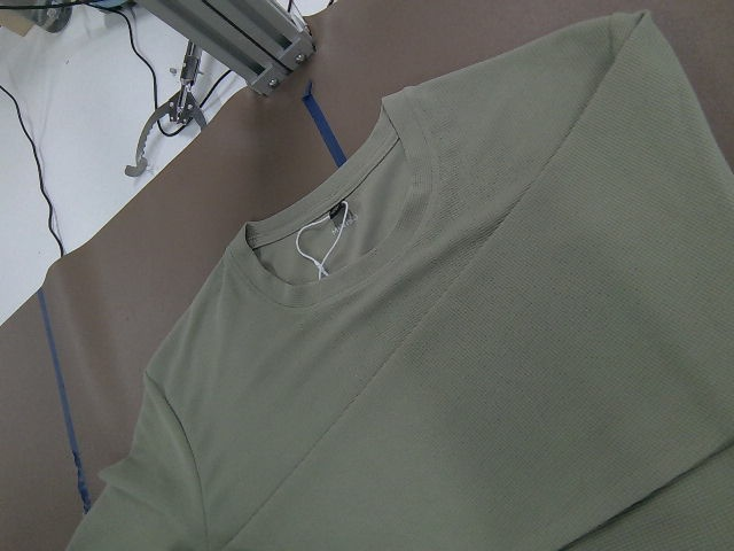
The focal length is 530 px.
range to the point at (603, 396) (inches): 12.2
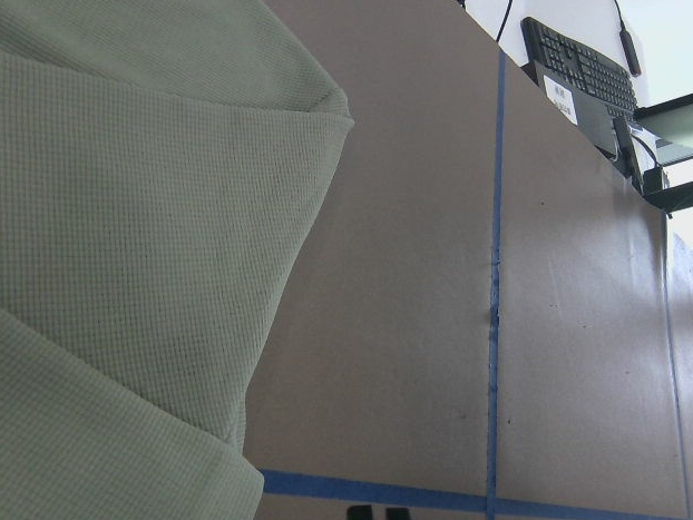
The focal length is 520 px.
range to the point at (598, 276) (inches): 21.6
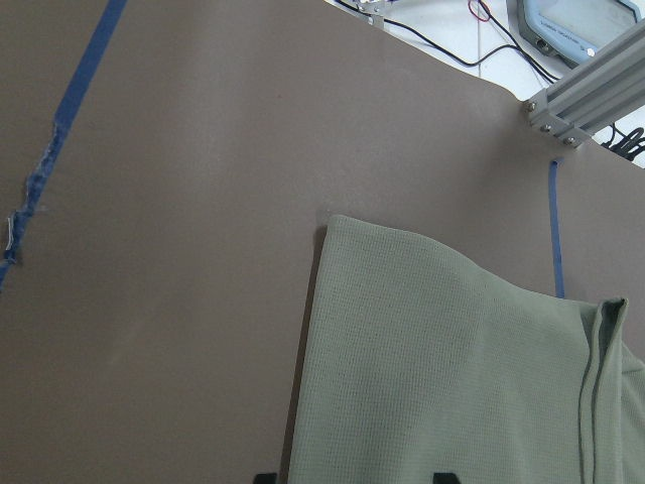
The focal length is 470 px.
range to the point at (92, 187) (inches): 10.4
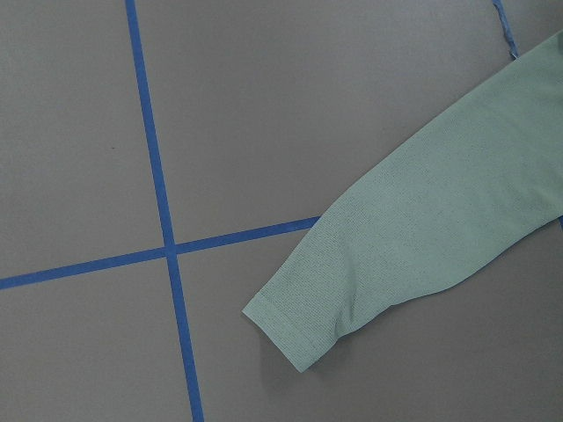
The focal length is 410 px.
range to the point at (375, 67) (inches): 17.2
